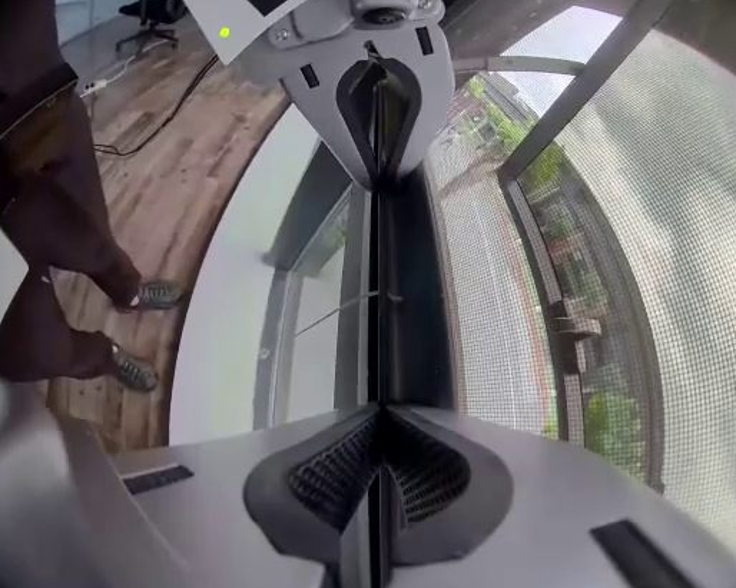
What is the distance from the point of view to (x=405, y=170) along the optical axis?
14.3cm

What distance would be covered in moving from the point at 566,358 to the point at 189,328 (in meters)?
1.082

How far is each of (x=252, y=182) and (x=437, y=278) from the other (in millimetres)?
1256

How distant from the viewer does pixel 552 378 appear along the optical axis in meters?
0.259

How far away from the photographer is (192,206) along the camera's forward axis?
0.874 m

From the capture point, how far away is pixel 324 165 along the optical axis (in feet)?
1.669

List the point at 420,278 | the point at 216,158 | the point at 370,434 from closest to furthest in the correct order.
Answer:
the point at 370,434, the point at 420,278, the point at 216,158

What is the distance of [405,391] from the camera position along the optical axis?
4.40 inches

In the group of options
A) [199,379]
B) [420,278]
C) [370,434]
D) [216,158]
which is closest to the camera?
[370,434]

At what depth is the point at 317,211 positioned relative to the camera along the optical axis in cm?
63.9

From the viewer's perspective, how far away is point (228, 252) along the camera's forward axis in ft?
2.815

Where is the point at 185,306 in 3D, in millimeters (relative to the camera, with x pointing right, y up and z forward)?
(-757, -50, 756)

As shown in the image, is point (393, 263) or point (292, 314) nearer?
point (393, 263)

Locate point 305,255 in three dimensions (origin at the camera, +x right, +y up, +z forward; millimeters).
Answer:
(-249, 154, 846)

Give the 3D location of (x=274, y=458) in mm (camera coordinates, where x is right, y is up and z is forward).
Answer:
(-29, -49, 53)

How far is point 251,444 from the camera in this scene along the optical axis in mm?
57

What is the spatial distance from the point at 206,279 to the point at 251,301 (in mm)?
206

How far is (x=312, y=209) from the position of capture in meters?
0.638

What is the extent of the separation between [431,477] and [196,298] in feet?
3.210

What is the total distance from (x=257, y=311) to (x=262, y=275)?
16.4 centimetres

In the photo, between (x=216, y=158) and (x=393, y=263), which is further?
(x=216, y=158)

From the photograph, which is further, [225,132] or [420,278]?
[225,132]

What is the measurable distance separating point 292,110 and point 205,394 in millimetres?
1949
